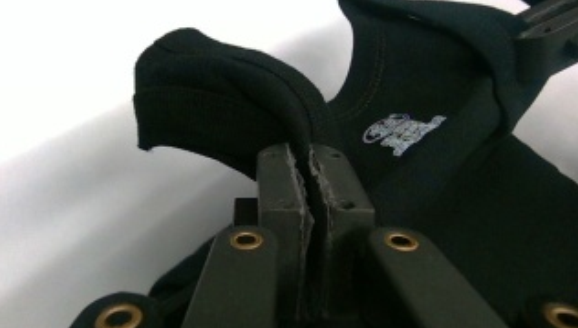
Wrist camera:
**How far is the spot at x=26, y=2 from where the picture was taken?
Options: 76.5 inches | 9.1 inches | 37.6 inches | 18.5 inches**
9.1 inches

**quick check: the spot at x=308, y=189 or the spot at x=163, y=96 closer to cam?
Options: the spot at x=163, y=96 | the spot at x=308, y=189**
the spot at x=308, y=189

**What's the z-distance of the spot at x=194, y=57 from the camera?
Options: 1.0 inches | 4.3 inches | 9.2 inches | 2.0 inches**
4.3 inches

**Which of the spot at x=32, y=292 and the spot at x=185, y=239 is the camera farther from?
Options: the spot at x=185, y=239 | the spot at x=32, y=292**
the spot at x=185, y=239

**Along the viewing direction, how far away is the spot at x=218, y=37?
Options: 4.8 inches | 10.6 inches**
10.6 inches

